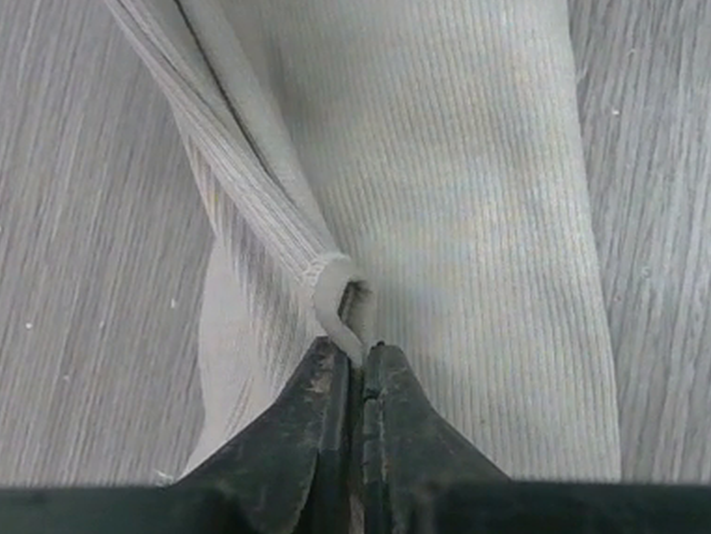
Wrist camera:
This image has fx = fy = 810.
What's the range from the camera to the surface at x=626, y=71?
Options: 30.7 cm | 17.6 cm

17.6 cm

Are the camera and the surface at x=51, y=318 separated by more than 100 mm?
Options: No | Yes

Yes

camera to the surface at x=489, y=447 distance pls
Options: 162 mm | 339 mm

162 mm

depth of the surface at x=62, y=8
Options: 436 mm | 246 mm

246 mm

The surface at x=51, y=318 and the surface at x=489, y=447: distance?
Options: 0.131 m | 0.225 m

0.131 m

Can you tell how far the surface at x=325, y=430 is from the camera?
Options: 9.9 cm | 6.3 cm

9.9 cm

